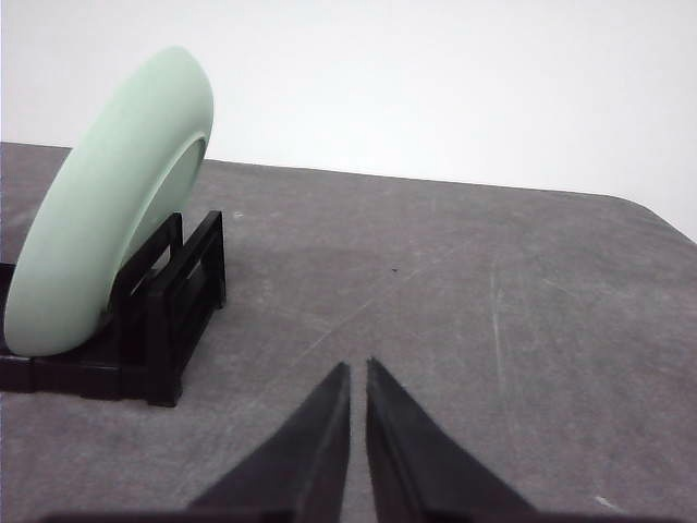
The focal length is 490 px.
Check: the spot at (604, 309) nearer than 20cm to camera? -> No.
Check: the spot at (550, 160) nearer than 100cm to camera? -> Yes.
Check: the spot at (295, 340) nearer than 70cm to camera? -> Yes.
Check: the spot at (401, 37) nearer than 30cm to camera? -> No.
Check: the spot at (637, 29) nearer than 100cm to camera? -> Yes.
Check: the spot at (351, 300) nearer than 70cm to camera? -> Yes.
